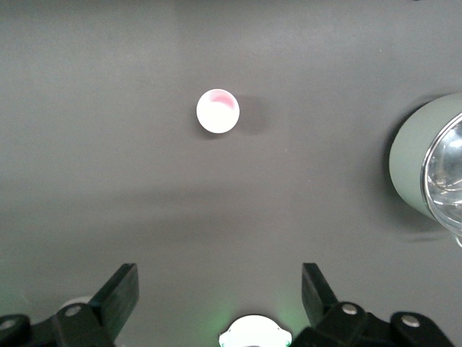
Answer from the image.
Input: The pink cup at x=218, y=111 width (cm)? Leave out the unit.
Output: 8
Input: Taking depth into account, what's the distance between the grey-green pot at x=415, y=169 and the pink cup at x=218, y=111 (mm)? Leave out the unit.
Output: 369
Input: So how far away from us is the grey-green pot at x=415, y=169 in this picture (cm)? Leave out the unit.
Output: 48
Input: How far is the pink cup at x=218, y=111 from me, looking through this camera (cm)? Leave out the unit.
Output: 54
